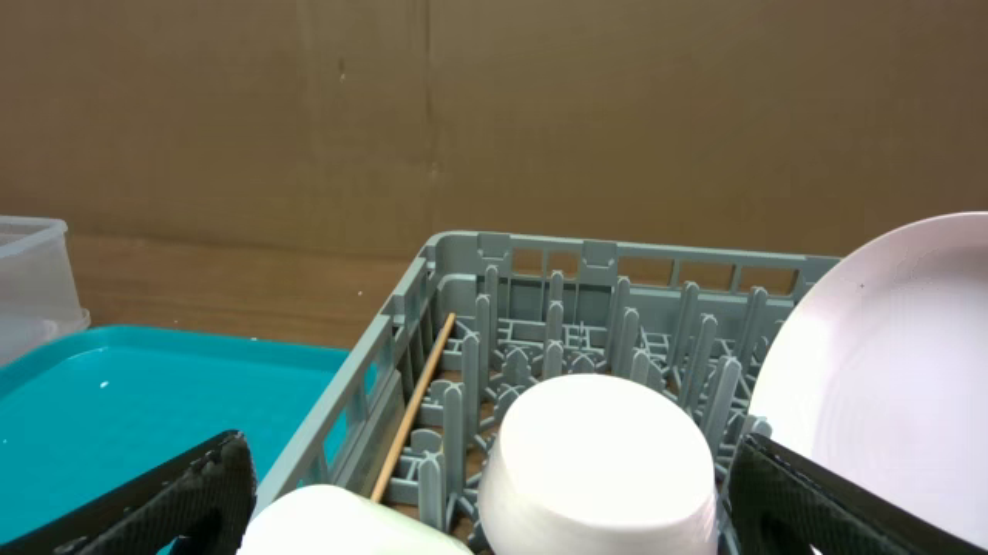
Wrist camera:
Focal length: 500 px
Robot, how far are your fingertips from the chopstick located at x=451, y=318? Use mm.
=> approx. 362 millimetres
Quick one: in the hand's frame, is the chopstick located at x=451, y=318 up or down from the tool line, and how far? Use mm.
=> 153 millimetres down
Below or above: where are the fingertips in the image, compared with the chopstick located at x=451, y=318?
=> below
